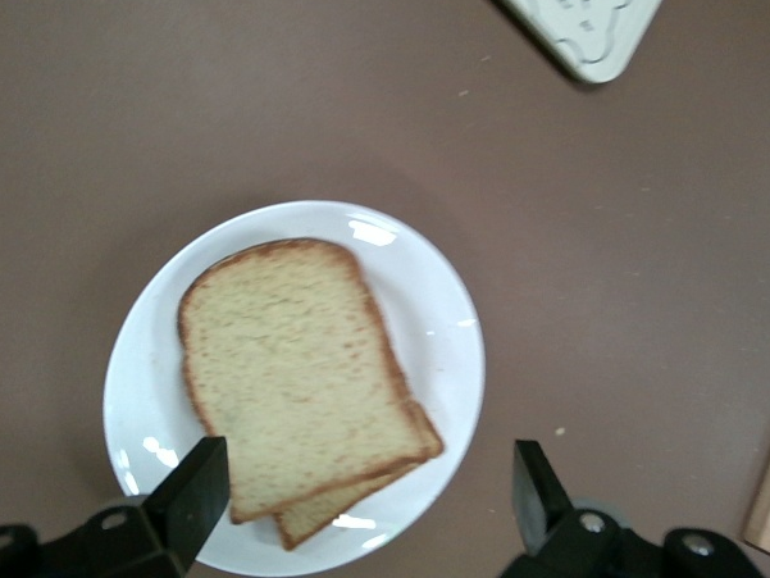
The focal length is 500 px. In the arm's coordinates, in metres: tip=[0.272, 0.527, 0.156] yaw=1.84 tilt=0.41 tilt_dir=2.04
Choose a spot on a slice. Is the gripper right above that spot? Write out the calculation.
Slice: pixel (292, 373)
Where the gripper would land: (297, 371)
Gap right in the image: about -0.003 m
Gap up in the image: about -0.001 m
Image right, in the arm's axes = (cos(yaw), sin(yaw)) = (cos(1.84), sin(1.84)) = (-0.266, 0.964)
Image up, in the arm's axes = (-sin(yaw), cos(yaw)) = (-0.964, -0.266)
Move = gap right * image right + gap up * image up = -0.003 * (-0.266, 0.964) + (-0.001) * (-0.964, -0.266) = (0.002, -0.003) m
New position = tip + move = (0.272, 0.527) + (0.002, -0.003) = (0.274, 0.524) m
Length of the move = sqrt(0.002^2 + (-0.003)^2) = 0.004 m
Lined up (within 0.02 m)? 0.004 < 0.02, so yes
